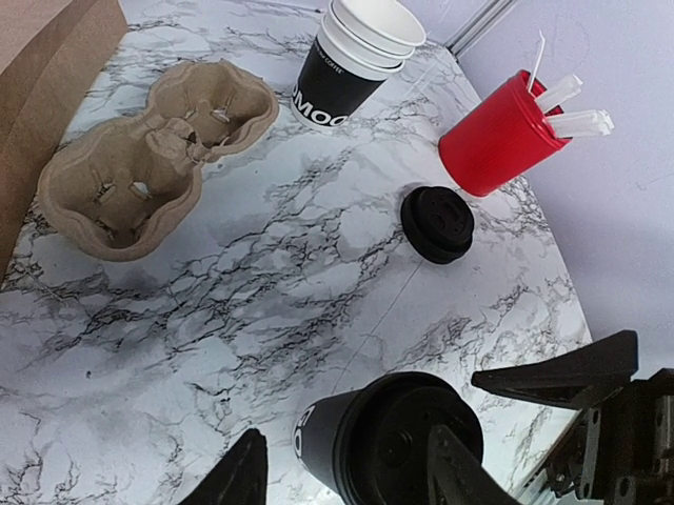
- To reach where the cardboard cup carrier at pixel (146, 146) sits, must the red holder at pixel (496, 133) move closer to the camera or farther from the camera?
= closer
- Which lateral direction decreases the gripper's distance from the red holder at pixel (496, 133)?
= right
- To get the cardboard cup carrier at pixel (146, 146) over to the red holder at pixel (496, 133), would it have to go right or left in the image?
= right
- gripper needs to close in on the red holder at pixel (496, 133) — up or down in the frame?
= up
